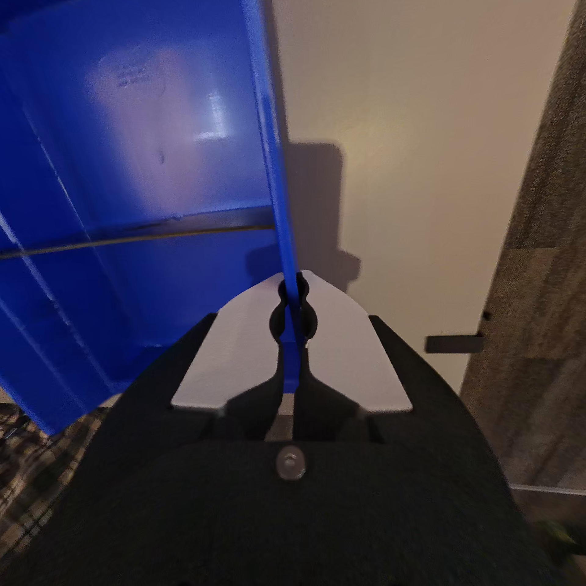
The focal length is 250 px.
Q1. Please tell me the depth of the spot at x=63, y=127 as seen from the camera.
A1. 17.4 centimeters

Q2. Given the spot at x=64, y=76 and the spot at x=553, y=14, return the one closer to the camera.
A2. the spot at x=553, y=14

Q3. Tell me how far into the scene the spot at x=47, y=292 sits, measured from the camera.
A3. 18.6 centimeters

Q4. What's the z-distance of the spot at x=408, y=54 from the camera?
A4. 14.3 centimeters

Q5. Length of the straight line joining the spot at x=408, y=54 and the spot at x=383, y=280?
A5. 14.4 centimeters

